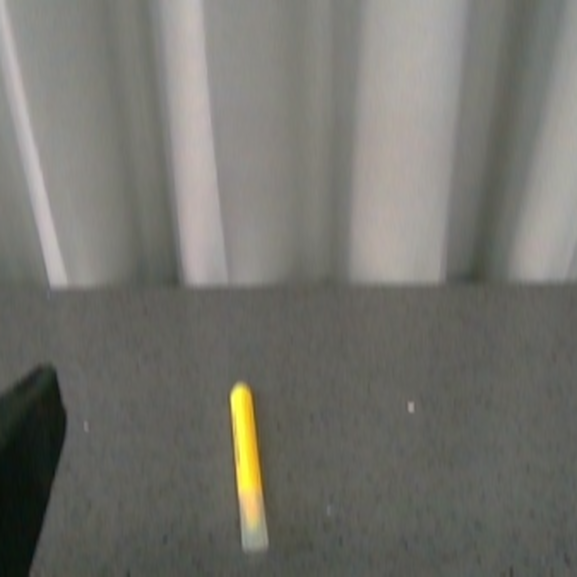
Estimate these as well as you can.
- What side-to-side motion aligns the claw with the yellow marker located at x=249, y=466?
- 2.2 centimetres to the left
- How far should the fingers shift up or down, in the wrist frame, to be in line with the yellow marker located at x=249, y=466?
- 28.2 centimetres down
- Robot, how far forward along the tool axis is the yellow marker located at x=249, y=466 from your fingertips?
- around 23.4 centimetres
